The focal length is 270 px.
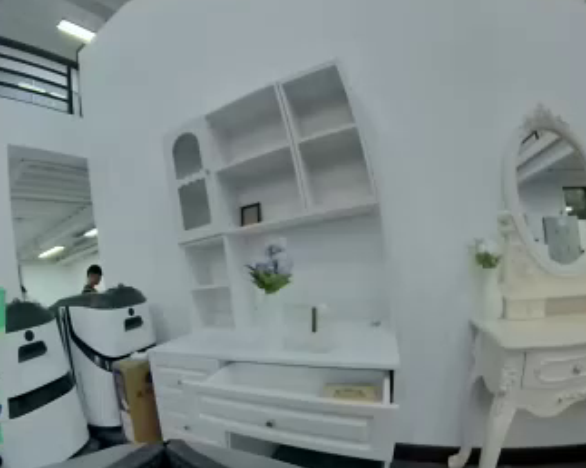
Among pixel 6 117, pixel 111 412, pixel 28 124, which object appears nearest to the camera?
pixel 111 412

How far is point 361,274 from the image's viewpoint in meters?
1.409

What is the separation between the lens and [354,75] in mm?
1424

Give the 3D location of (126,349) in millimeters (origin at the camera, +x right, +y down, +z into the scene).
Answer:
(-920, 646, 1262)

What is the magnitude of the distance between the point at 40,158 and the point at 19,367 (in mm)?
1955

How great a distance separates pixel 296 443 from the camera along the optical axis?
1.975ft

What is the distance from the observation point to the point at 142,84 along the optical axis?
186.1 centimetres

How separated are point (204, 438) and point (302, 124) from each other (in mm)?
1490

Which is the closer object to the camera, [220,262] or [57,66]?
[220,262]

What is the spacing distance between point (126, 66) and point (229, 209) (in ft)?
5.570

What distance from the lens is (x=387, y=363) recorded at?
30.65 inches

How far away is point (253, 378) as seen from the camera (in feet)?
3.149

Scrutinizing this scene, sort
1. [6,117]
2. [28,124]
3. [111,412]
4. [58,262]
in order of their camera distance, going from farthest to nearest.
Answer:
[58,262] > [28,124] > [6,117] > [111,412]

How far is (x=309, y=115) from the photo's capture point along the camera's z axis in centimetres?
150.0

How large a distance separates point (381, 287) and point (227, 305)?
847 millimetres

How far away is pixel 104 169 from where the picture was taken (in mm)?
1974

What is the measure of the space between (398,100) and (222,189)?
37.76 inches

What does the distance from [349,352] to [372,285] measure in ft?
1.782

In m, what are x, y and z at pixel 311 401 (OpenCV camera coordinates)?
(0.070, 0.392, 0.610)

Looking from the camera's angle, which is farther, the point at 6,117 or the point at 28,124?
the point at 28,124

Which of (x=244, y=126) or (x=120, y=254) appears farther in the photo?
(x=120, y=254)

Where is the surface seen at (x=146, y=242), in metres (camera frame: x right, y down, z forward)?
(-1.028, 0.023, 1.789)

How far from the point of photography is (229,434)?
0.700 m
